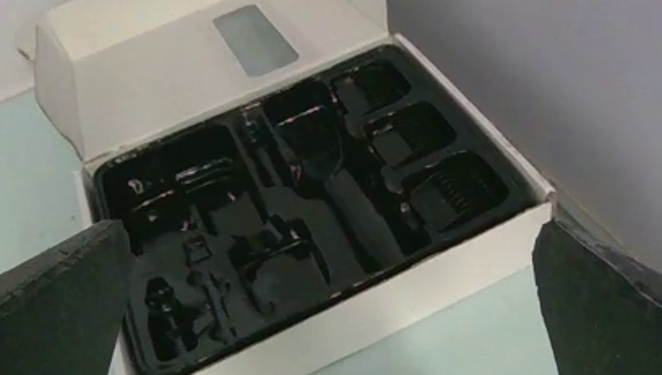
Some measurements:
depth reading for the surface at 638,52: 39.3 cm
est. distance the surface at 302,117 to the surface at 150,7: 25.6 cm
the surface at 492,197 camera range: 43.5 cm
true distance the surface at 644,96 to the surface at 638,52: 2.8 cm
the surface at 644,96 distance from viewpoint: 40.5 cm
